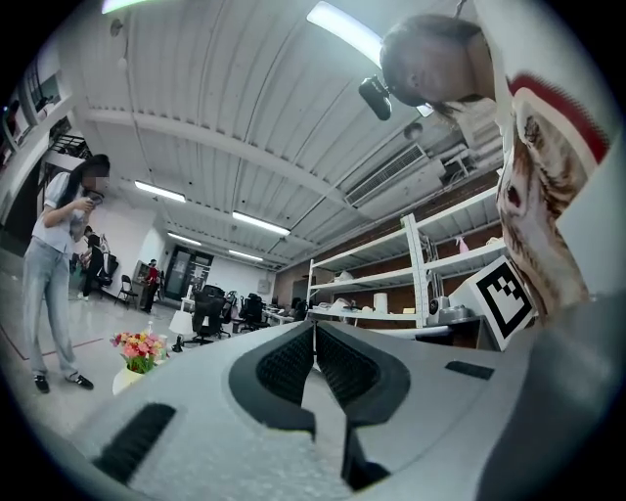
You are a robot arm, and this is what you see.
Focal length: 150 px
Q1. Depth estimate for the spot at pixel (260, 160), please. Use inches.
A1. 69.6 in

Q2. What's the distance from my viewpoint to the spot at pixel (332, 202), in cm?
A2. 276.8 cm

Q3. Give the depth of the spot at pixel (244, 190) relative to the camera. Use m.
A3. 2.607 m

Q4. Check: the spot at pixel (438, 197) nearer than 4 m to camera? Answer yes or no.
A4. yes

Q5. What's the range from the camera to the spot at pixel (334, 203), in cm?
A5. 279.6 cm

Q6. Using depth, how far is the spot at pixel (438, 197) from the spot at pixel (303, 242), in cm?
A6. 342.3 cm

